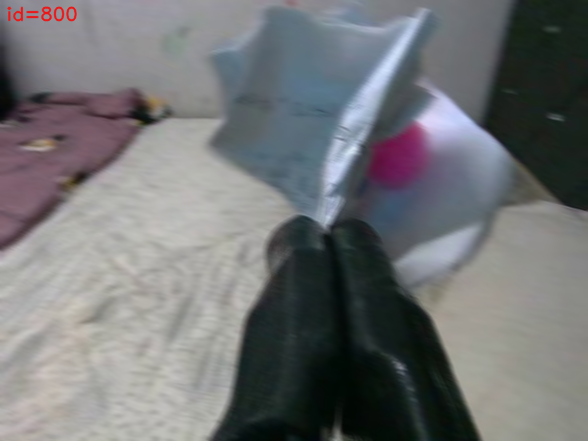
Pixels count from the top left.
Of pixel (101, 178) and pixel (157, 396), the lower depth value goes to pixel (157, 396).
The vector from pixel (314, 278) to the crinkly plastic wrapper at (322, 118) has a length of 8 centimetres.
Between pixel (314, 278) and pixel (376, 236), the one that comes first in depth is pixel (314, 278).
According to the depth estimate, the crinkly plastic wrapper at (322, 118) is 13 centimetres from the camera.
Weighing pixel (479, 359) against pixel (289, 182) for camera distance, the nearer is pixel (289, 182).
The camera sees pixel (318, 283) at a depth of 7 centimetres.
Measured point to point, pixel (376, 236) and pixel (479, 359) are 37 centimetres apart.
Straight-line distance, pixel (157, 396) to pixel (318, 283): 51 centimetres.
